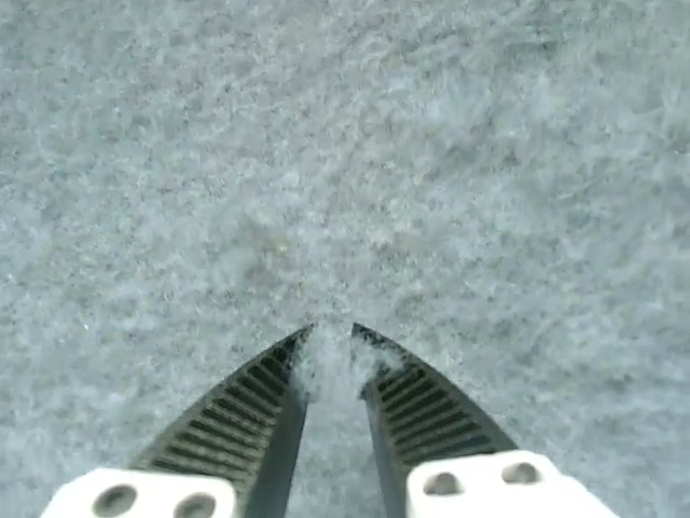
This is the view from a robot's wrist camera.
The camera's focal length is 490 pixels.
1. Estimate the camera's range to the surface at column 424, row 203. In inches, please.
6.1
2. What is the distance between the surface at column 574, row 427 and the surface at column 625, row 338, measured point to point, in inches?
1.1
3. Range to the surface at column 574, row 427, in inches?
5.2
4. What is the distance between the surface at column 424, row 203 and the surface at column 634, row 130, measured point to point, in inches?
2.6
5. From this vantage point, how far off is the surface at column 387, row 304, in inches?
5.9
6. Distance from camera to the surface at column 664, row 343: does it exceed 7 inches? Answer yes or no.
no
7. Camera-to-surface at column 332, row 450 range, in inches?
5.6
